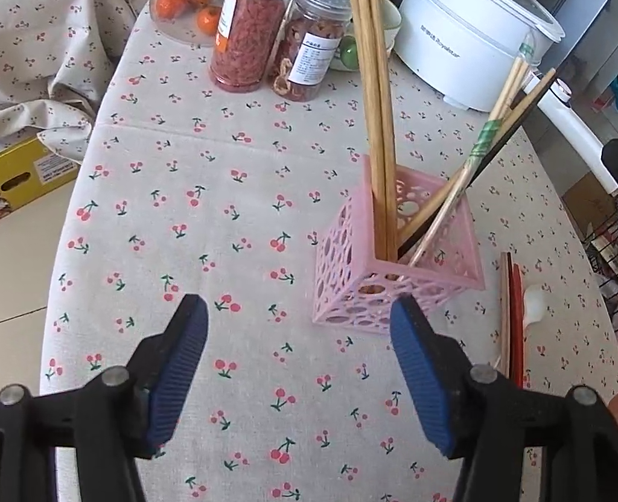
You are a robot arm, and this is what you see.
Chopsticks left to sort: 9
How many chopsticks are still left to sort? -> 9 chopsticks
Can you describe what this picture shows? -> A gripper reaches over a table with a cherry-print cloth, where a pink basket holds chopsticks, with jars, orange fruit and a white appliance behind it.
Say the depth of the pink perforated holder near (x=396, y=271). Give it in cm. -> 18.1 cm or so.
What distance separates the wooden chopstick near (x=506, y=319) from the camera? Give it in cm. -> Around 31.0 cm.
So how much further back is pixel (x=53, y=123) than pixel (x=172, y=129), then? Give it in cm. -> It's 13.4 cm deeper.
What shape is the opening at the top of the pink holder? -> Its opening is roughly square.
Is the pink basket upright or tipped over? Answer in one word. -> Upright
